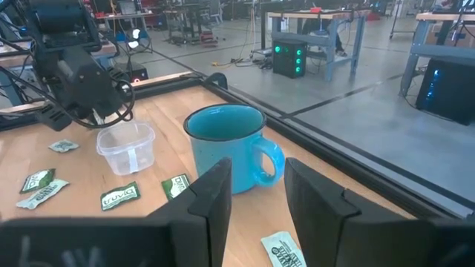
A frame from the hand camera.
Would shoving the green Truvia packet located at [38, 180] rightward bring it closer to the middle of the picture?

Yes.

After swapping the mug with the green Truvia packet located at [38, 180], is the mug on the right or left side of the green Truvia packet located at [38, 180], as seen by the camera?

Left.

